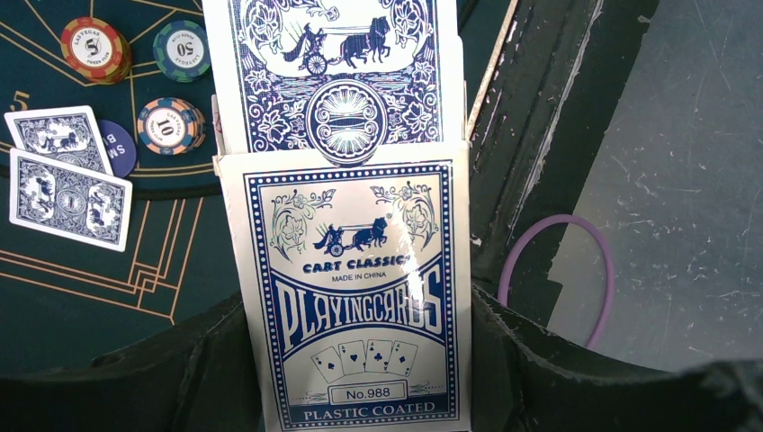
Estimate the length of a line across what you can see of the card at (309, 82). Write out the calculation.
Real span ≈ 6.4 cm
Opposite edges: (215, 82), (464, 82)
Apparent span = 464 - 215 = 249 px
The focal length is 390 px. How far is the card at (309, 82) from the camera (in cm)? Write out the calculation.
Depth = focal length × real span / apparent span = 390 × 6.4 / 249 = 10.0 cm
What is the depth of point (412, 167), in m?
0.103
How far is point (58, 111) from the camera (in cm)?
28.5
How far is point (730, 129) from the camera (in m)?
0.345
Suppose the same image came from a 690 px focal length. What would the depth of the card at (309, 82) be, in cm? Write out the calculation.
Depth = focal length × real span / apparent span = 690 × 6.4 / 249 = 17.7 cm
